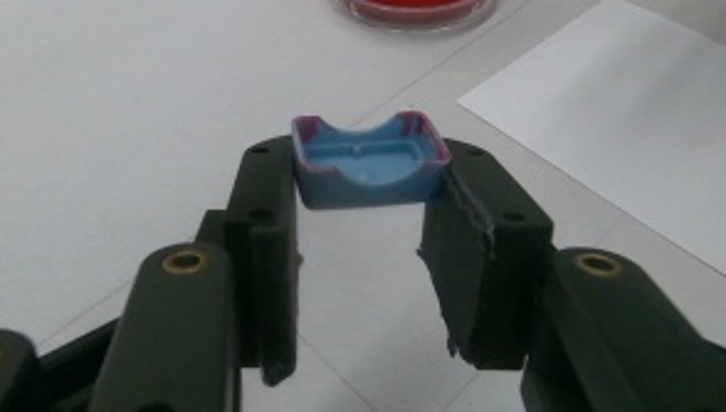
Input: What distance is point (712, 131) from the camera at?
Output: 20.2 cm
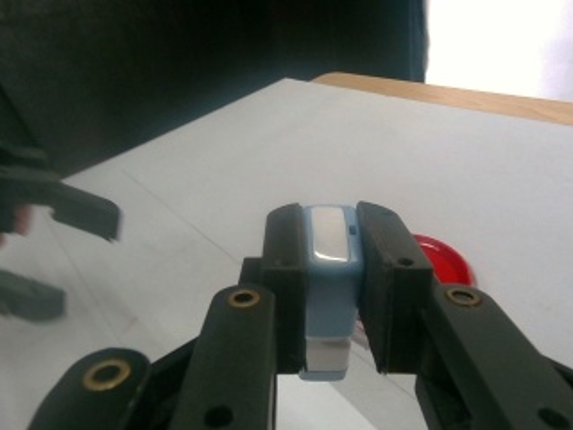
Input: What distance is the small blue-and-silver block at (330, 246) from the camera at?
Output: 9.0 cm
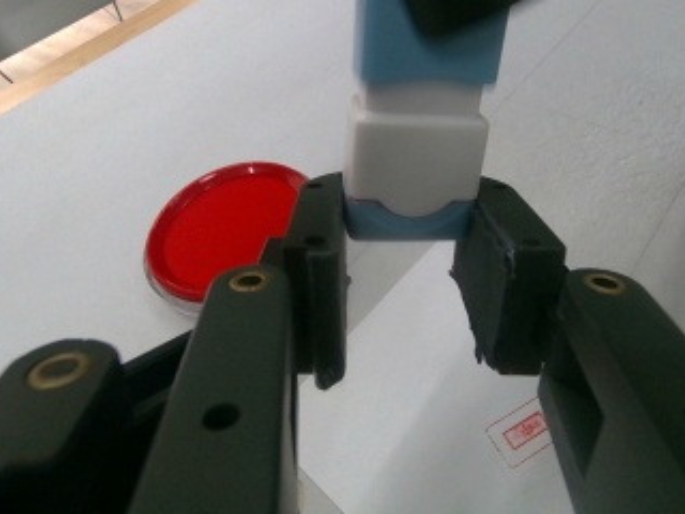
Input: What distance is the small red rectangular imprint at (525, 429) from the camera at?
Output: 13.9 cm
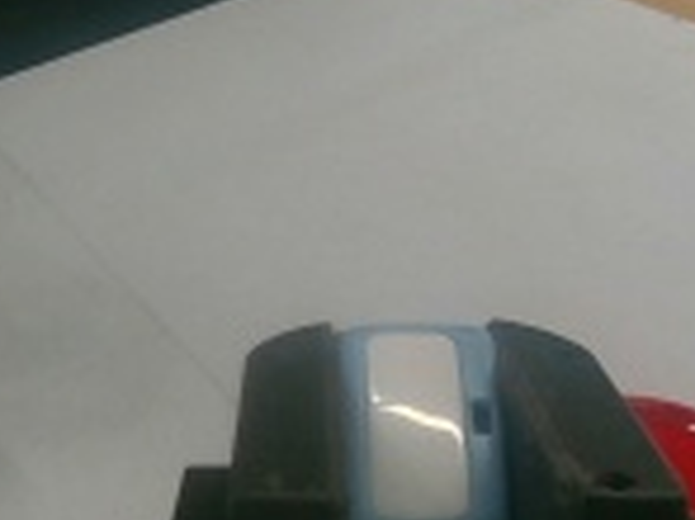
Input: What distance is the blue-white stamp at (413, 432) from the camera at?
Output: 9.0 cm
